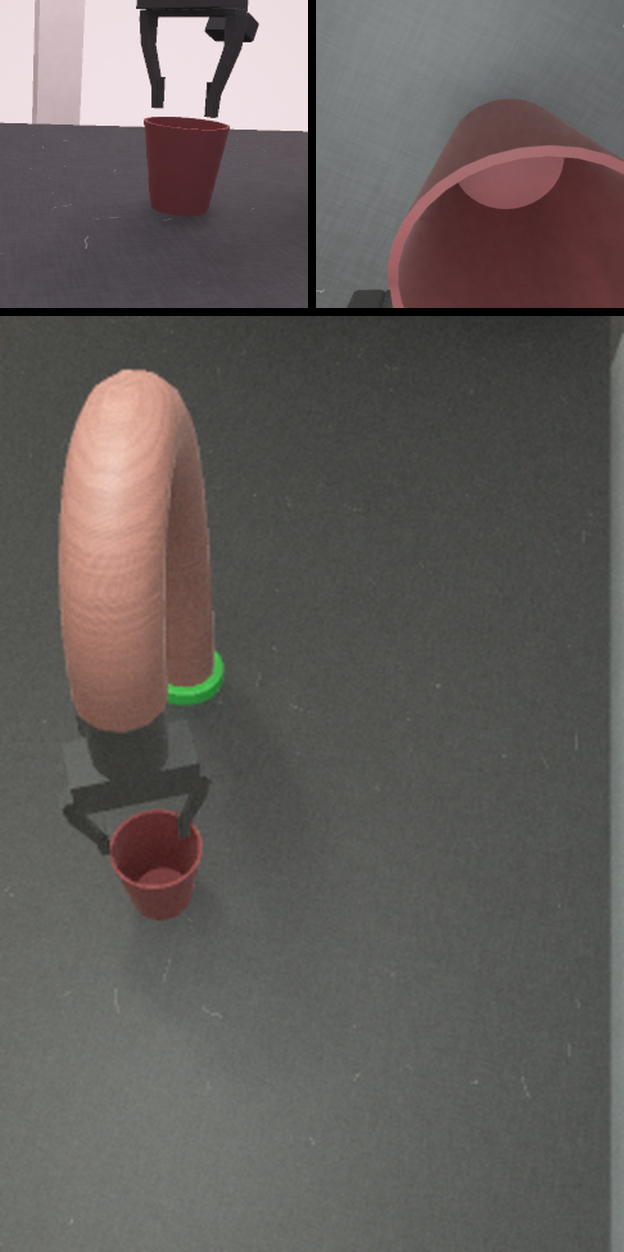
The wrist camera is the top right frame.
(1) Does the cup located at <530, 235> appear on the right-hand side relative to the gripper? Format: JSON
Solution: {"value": true}
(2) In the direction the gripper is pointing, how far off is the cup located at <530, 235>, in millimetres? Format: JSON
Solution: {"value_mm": 72}
